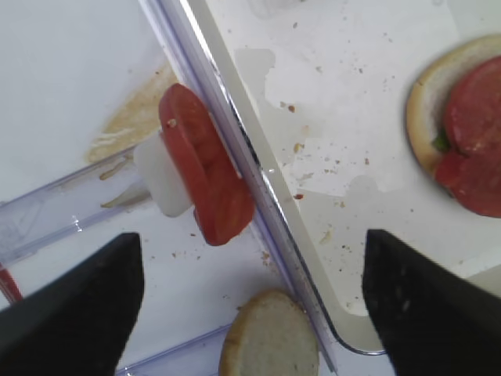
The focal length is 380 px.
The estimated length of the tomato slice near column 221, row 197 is 86 mm.
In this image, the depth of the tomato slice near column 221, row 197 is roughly 195 mm.
